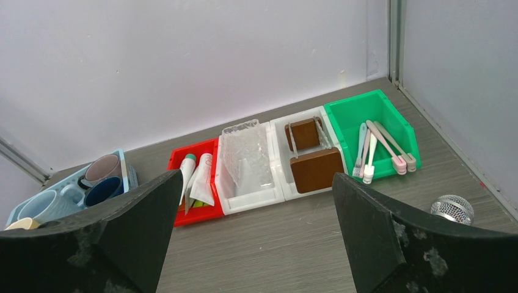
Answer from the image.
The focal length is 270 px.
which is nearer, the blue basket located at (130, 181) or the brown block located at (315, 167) brown block
